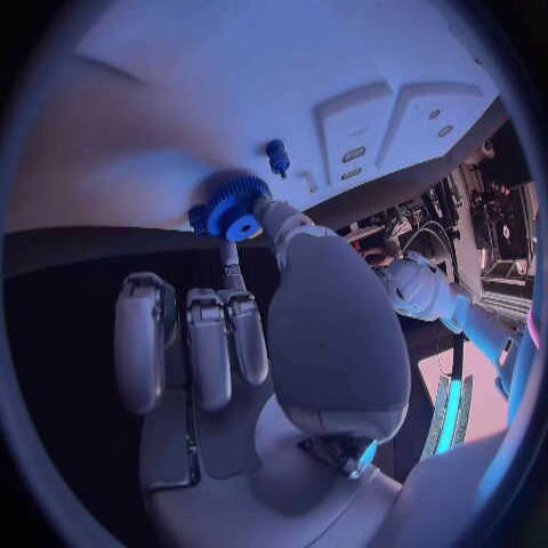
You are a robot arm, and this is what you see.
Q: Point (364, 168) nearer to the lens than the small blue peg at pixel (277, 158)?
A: no
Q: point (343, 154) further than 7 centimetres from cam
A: yes
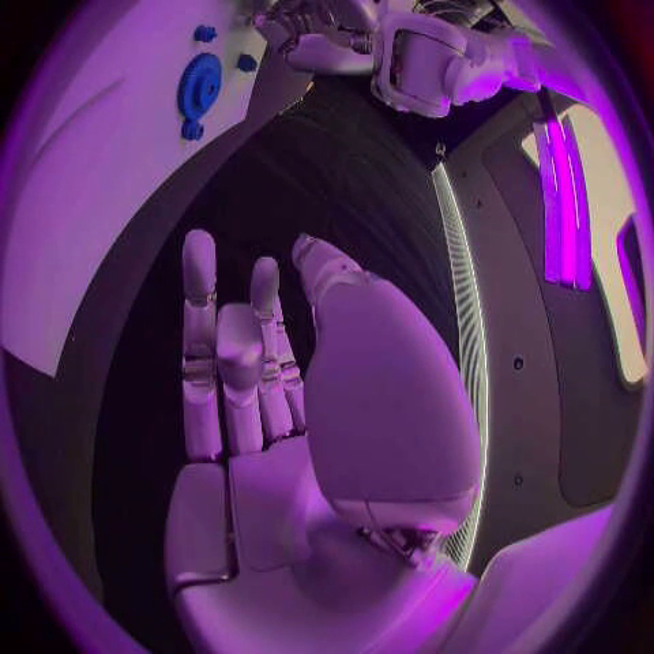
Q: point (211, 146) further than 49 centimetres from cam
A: no
